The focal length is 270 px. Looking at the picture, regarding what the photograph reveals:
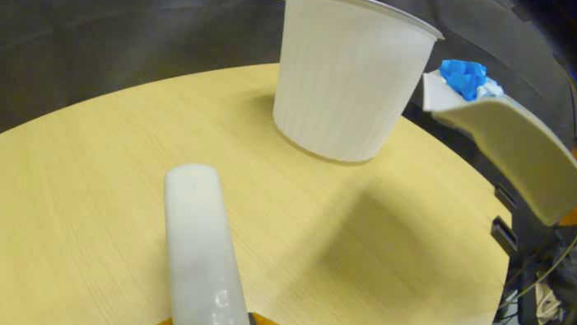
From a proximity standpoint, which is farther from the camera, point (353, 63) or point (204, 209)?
point (353, 63)

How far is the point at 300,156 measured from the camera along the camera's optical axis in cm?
42.6

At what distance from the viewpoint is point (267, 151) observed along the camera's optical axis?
41.4 centimetres

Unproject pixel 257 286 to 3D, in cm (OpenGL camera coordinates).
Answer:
(-2.4, -13.4, -22.7)

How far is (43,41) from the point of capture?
26.3cm

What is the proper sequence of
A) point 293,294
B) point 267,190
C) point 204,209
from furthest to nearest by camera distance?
point 267,190 → point 293,294 → point 204,209

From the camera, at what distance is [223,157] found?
37.2 centimetres

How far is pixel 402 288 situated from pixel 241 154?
1.007ft

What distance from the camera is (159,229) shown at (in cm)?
24.6

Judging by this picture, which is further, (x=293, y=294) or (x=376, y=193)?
(x=376, y=193)

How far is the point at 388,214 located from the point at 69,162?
478 mm

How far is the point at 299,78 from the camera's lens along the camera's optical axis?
0.353 meters

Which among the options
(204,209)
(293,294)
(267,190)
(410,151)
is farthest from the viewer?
(410,151)

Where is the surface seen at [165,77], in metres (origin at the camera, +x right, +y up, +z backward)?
(-0.262, 0.229, -0.525)

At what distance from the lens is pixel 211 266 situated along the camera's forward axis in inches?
4.59

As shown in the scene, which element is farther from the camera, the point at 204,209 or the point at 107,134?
the point at 107,134

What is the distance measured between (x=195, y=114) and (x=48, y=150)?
0.887 ft

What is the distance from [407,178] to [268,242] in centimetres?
32.3

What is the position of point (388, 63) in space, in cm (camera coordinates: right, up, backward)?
(13.3, 14.0, -29.3)

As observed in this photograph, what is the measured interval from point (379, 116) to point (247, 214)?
23.9 cm

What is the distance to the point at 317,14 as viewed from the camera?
276 millimetres

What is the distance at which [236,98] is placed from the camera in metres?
0.541

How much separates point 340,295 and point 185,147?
31.0 centimetres
